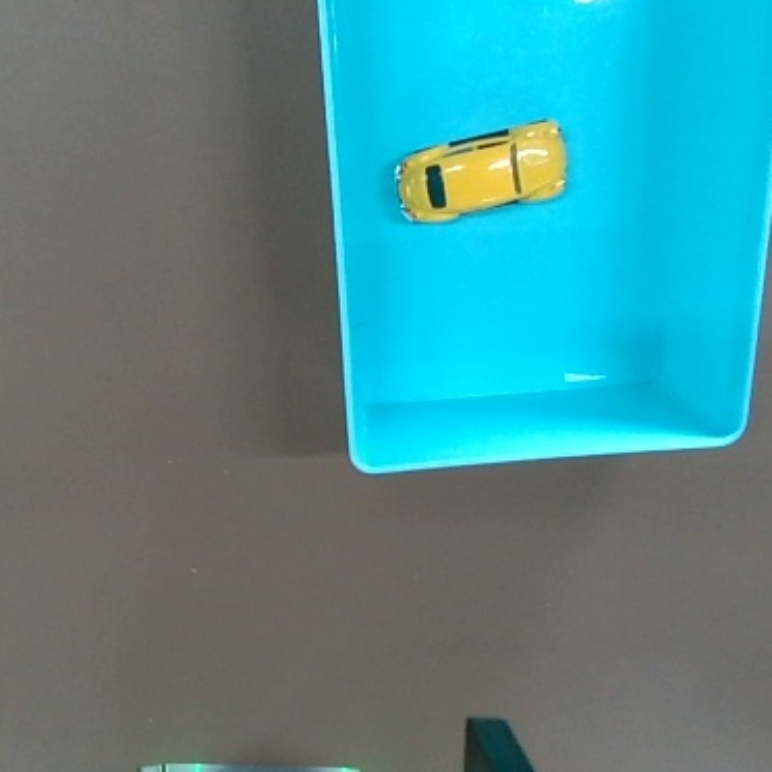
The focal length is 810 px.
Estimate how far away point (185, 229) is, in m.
0.546
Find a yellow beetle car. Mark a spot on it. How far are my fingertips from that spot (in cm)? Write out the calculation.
Where the fingertips would meet: pixel (236, 735), depth ≈ 16.4 cm
Yellow beetle car: pixel (457, 179), depth ≈ 49.6 cm
Forward = object depth - fingertip depth = 49.6 - 16.4 = 33.2 cm
Right of the fingertips ≈ 11.5 cm
Down from the fingertips ≈ -22.3 cm
Total distance = sqrt(forward^2 + right^2 + down^2) = sqrt(33.2^2 + 11.5^2 + (-22.3)^2) = 41.6 cm
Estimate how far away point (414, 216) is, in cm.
52.2
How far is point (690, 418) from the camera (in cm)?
50.7
